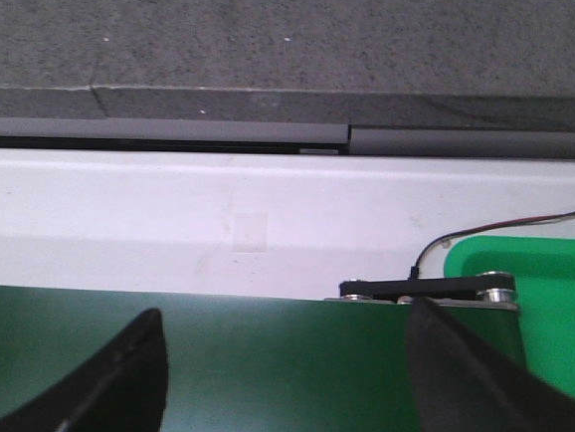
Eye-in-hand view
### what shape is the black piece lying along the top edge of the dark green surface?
a long, narrow bar

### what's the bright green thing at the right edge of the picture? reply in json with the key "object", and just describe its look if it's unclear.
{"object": "bright green tray-like item with a rounded corner"}

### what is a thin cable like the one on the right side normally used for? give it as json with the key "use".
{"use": "carrying electrical power or signals"}

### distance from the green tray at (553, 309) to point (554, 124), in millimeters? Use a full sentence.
Between the green tray at (553, 309) and point (554, 124), the distance is 147mm.

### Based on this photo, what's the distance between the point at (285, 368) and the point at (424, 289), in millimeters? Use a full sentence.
The segment joining the point at (285, 368) and the point at (424, 289) has a length of 109mm.

